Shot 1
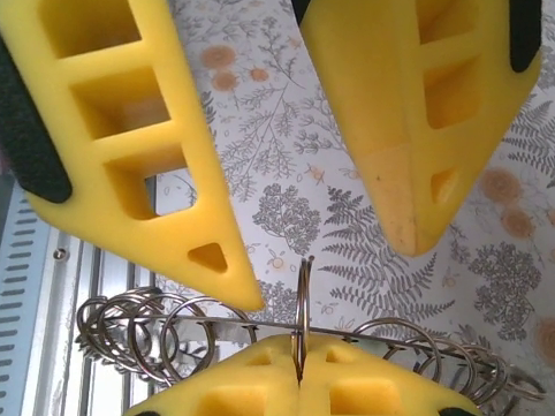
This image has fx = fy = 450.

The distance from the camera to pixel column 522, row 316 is 355 mm.
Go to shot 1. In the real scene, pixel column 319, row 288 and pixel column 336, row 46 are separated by 296 mm, point to point.
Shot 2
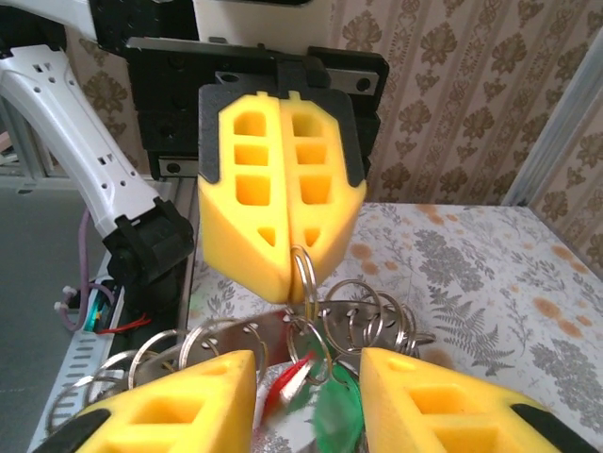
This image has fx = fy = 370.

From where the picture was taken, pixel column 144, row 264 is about 384 mm away.
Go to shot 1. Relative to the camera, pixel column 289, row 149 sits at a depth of 442 mm.
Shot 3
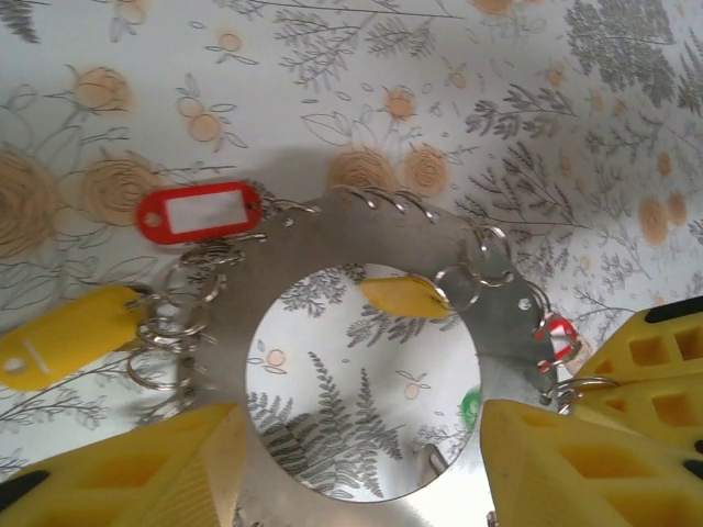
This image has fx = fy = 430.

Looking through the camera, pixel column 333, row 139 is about 209 mm away.
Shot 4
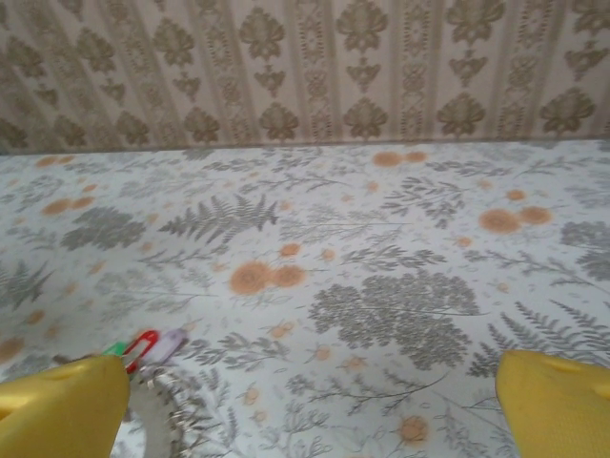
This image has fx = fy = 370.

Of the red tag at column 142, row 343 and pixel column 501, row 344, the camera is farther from the red tag at column 142, row 343.
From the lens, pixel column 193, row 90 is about 608 mm away.
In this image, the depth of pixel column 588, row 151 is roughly 489 mm.
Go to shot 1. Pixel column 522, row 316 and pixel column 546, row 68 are 310 mm apart.
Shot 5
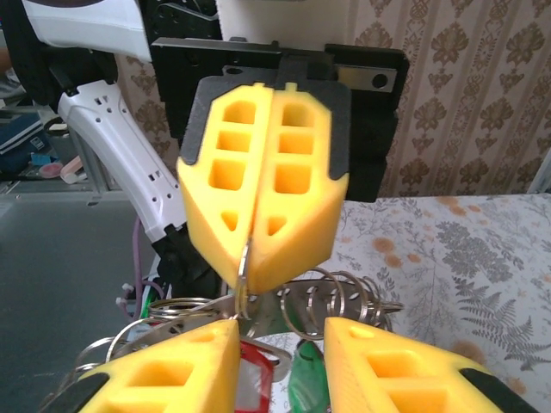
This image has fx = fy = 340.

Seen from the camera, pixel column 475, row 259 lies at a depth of 574 mm.
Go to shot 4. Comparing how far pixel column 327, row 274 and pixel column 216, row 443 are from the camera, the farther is pixel column 327, row 274.
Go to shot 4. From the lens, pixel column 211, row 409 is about 303 mm away.
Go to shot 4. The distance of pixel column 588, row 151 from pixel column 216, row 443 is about 558 mm.
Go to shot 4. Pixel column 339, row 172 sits 529 mm from the camera.
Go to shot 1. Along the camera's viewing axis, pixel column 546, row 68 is 500 mm out.
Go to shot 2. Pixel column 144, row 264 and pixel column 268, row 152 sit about 319 mm from each other.
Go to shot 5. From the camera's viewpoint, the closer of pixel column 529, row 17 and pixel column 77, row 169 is pixel column 529, row 17.
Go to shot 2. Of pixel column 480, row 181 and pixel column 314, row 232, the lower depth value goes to pixel column 314, row 232.
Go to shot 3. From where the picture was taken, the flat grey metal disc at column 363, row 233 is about 161 mm away.
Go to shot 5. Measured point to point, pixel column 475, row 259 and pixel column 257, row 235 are 602 mm apart.
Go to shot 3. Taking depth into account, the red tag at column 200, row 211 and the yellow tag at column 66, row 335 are 66 mm apart.
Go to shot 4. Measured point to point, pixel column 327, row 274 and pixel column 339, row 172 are 188 mm apart.
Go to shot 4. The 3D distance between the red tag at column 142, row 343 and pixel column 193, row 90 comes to 422 mm.
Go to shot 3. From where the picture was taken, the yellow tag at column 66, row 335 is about 142 mm away.
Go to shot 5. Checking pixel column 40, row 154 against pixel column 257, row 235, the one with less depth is pixel column 257, row 235.
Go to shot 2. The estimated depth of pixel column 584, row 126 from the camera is 737 mm.
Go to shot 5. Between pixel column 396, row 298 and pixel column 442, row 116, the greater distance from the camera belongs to pixel column 442, row 116.
